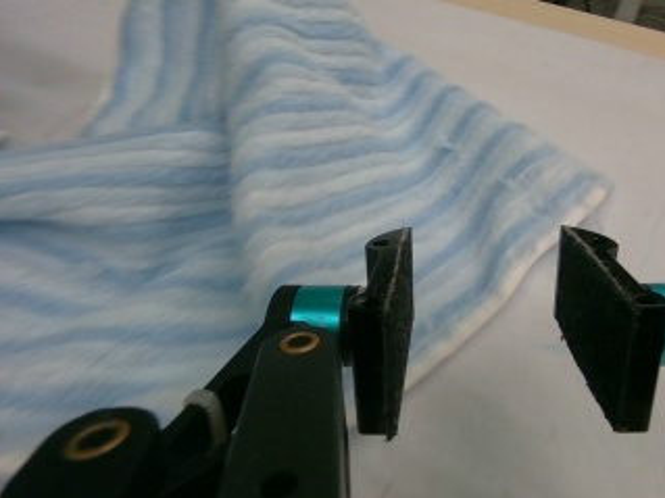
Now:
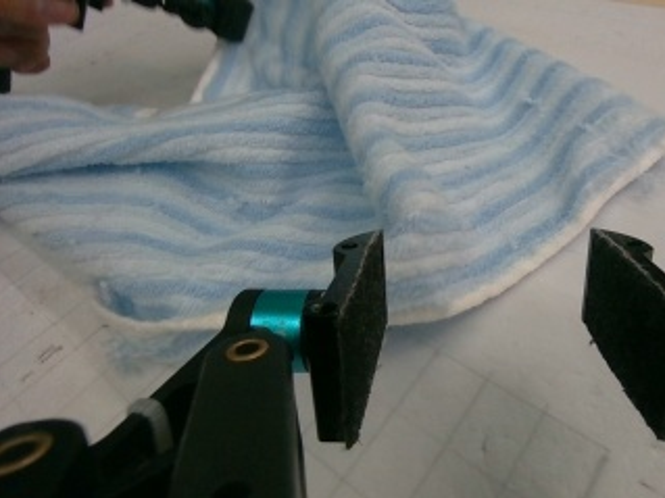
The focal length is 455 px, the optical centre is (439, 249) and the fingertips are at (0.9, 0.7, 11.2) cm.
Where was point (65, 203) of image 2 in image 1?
out of view
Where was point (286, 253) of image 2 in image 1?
[152, 339]
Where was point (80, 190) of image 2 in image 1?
out of view
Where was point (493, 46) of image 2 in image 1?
[410, 78]
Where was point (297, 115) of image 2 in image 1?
[179, 163]
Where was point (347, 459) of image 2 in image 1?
out of view
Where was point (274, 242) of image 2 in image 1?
[135, 328]
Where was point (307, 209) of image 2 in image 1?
[185, 282]
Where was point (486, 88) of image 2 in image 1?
[402, 125]
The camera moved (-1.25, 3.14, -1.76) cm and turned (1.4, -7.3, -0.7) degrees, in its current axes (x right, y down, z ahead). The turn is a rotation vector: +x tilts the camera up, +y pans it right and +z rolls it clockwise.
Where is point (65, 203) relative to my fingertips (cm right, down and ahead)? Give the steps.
In image 1: out of view, so can't triangulate
Depth ~ 20.2 cm
Right of the camera ~ -16.8 cm
Down from the camera ~ -2.1 cm
Offset = (right, down, depth) - fingertips = (-16.8, -2.1, 20.2) - (0.9, 0.7, 11.2) = (-17.7, -2.8, 9.0) cm
Between the fingers? no
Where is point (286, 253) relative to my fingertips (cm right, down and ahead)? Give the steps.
In image 1: (152, 339)
Lens distortion: small
With the camera's turn undone = (152, 339) rotated by (-1.4, 7.3, 0.7) degrees = (225, 341)
Parallax in y = 341 - 253 = 88 px
Pixels from centre = 341 - 249 = 92 px
Depth = (focal length * move down - pixels from centre * move ahead) / parallax = (455 * 3.14 - 92 * (-1.76)) / 88 = (1428.7 - (-161.92)) / 88 = 1590.62 / 88 = 18.1 cm
Right of the camera = (x - centre x) * depth / focal length = (286 - 439) * 18.1 / 455 = -6.1 cm
Down from the camera = (y - centre y) * depth / focal length = (253 - 249) * 18.1 / 455 = 0.2 cm
Offset = (right, down, depth) - fingertips = (-6.1, 0.2, 18.1) - (0.9, 0.7, 11.2) = (-7.0, -0.5, 6.9) cm
Between the fingers? no
